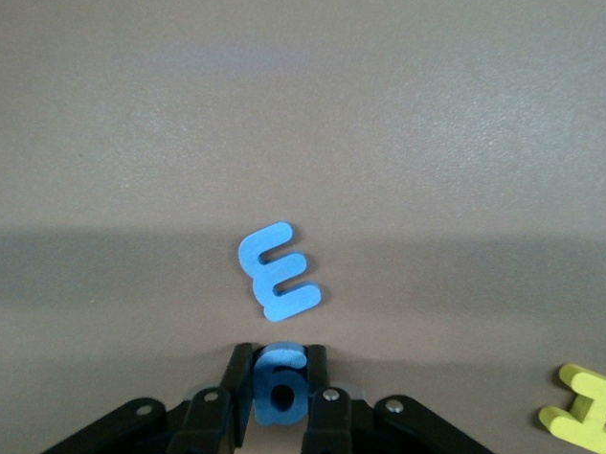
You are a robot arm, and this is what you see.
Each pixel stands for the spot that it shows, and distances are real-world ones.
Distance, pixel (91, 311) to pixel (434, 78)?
about 0.175 m
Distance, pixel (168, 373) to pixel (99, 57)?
about 0.137 m
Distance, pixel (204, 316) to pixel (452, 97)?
about 0.138 m
